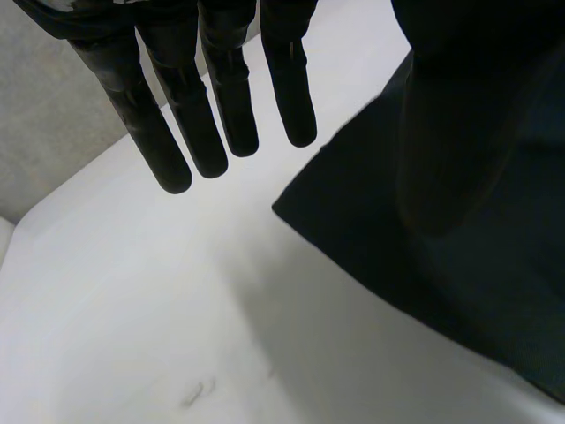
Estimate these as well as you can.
Prompt: Distance from camera: which is greater, the spot at (50, 302) or the spot at (28, 406)?
1. the spot at (50, 302) 2. the spot at (28, 406)
Response: 1.

Prompt: Guess how far the spot at (91, 283) is from the lens.
1. 37.6 cm 2. 11.7 cm 3. 20.9 cm 4. 6.5 cm
Response: 1.

Prompt: What is the distance between the camera and the spot at (169, 208)?
1. 5.2 cm 2. 20.5 cm 3. 40.6 cm 4. 10.3 cm
Response: 3.

Prompt: Compared with the spot at (61, 307), is the spot at (124, 359) closer to the camera?
1. No 2. Yes
Response: 2.

Prompt: how far is it the spot at (28, 406) to the spot at (112, 348)
1. 9.0 cm 2. 15.8 cm
Response: 1.

Prompt: camera to the spot at (112, 348) distance pls
1. 124.0 cm 2. 29.4 cm 3. 60.4 cm 4. 14.3 cm
Response: 2.

